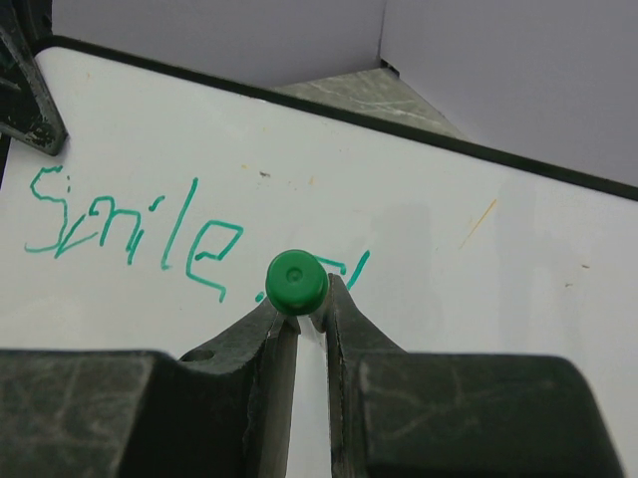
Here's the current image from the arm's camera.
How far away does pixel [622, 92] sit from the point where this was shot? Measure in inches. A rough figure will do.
I'd estimate 14 inches.
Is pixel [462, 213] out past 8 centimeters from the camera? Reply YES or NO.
YES.
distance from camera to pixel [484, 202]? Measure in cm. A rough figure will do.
18 centimeters from the camera.
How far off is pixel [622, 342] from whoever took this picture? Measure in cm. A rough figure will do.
The depth is 17 centimeters.
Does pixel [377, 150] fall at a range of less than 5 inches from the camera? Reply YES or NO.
NO.
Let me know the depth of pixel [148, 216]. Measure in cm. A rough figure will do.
20 centimeters from the camera.
